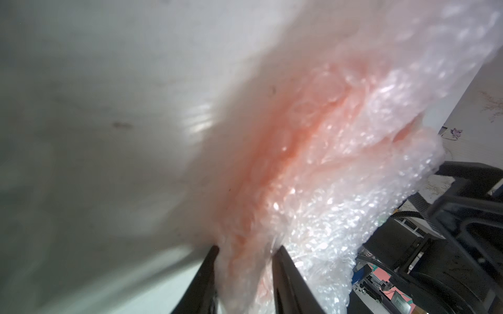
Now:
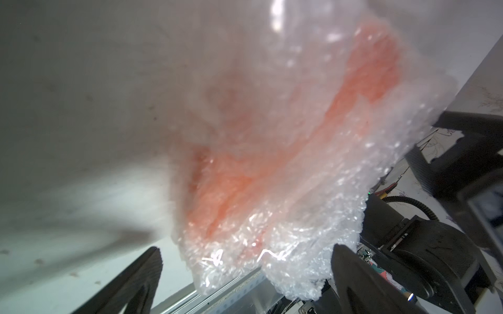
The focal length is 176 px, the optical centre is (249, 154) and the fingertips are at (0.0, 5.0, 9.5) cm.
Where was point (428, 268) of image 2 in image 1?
[449, 292]
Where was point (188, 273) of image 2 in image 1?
out of view
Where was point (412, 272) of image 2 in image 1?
[432, 296]
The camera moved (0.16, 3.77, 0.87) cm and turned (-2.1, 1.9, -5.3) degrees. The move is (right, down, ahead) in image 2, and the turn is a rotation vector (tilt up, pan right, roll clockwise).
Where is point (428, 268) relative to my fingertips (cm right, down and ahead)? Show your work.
In image 1: (449, 292)
Lens distortion: small
With the camera's turn undone = (449, 292) rotated by (2.1, -1.9, 5.3) degrees = (419, 294)
Shift in y = 294 - 268 = 26 px
Pixels from centre = 294 - 154 = 140 px
Depth = (focal length * move down - pixels from centre * move ahead) / shift = (176 * 3.77 - 140 * 0.87) / 26 = (663.52 - 121.8) / 26 = 541.72 / 26 = 20.8 cm
Right of the camera ~ 21.3 cm
Down from the camera ~ 12.6 cm
From the fingertips = (right, down, depth) - fingertips = (21.3, 12.6, 20.8) - (0.0, 5.0, 9.5) = (21.3, 7.6, 11.3) cm
Between the fingers? no
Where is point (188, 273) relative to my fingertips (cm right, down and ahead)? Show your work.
In image 1: out of view, so can't triangulate
Depth ~ 14.6 cm
Right of the camera ~ -5.0 cm
Down from the camera ~ 9.3 cm
From the fingertips = (right, down, depth) - fingertips = (-5.0, 9.3, 14.6) - (0.0, 5.0, 9.5) = (-5.0, 4.3, 5.1) cm
Between the fingers? no
